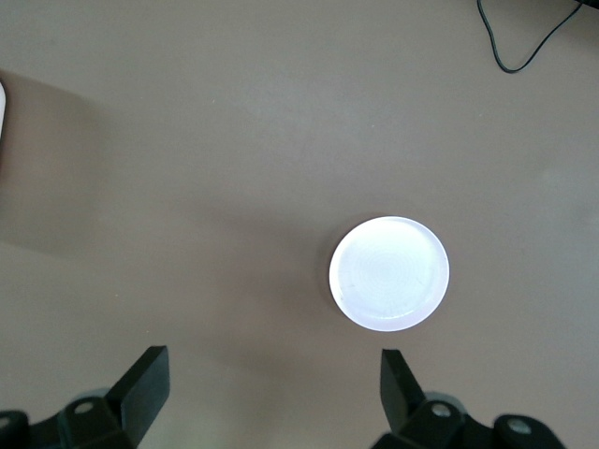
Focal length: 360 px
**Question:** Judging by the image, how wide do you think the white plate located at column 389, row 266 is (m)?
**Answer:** 0.185 metres.

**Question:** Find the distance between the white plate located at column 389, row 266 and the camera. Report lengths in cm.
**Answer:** 56.5 centimetres.

